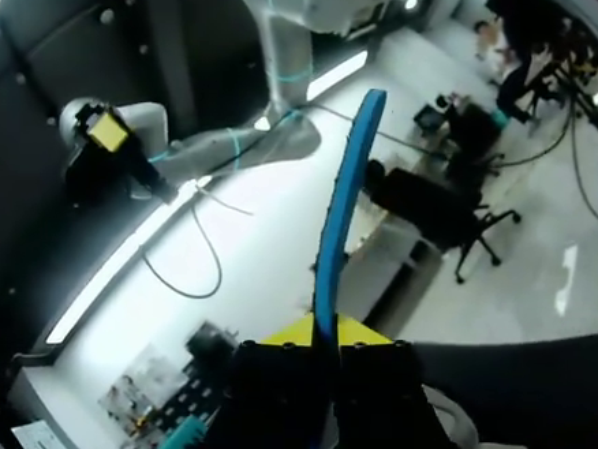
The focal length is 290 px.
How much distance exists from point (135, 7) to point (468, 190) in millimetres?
2805

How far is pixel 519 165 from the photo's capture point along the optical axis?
6.893 feet

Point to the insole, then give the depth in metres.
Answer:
(347, 191), 0.099 metres

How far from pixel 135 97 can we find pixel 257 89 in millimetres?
1608

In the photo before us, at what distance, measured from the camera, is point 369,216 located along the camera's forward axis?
127.07 inches

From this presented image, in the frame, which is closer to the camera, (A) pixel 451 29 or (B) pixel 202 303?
(B) pixel 202 303

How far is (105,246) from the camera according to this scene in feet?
8.696

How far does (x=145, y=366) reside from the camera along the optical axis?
254.8 cm

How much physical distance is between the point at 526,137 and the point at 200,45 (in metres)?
3.661

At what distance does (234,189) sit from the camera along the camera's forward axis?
3424 millimetres

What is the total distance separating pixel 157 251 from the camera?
3.095 meters

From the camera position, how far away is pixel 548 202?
133.6 centimetres

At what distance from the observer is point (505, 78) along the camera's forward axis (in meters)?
2.183

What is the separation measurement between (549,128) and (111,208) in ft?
15.083

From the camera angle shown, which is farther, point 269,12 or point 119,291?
point 119,291

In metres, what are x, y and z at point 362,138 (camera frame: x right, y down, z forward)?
(0.023, -0.031, 0.100)

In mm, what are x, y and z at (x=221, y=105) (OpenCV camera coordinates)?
(-1008, -1484, 3360)

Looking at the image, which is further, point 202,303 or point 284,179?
point 284,179
